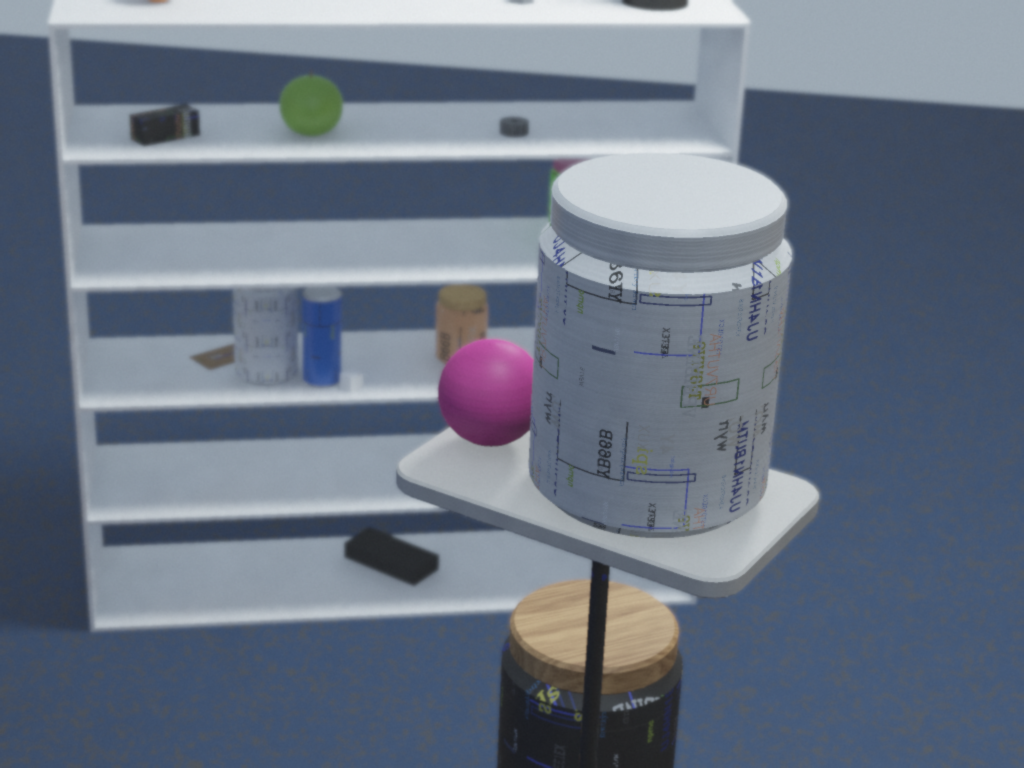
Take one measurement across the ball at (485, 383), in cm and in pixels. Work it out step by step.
Actual size ≈ 3.9 cm
Edges: (485, 339), (485, 445)
Size in pixels = 445 - 339 = 106 px
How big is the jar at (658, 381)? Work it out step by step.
Actual size ≈ 13.4 cm
Edges: (651, 537), (669, 153)
Size in pixels = sqrt((669 - 651)^2 + (537 - 153)^2) = 384 px
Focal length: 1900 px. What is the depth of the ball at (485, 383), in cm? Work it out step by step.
Depth = focal length * actual size / size in pixels = 1900 * 3.9 / 106 = 69.9 cm
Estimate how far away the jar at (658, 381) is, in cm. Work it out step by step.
Depth = focal length * actual size / size in pixels = 1900 * 13.4 / 384 = 66.3 cm
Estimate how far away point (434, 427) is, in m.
3.260
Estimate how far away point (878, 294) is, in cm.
386.8
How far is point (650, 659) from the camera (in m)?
0.850
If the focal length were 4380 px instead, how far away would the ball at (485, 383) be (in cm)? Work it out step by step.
Depth = focal length * actual size / size in pixels = 4380 * 3.9 / 106 = 161.2 cm
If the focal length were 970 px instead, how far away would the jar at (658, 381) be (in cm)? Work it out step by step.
Depth = focal length * actual size / size in pixels = 970 * 13.4 / 384 = 33.8 cm
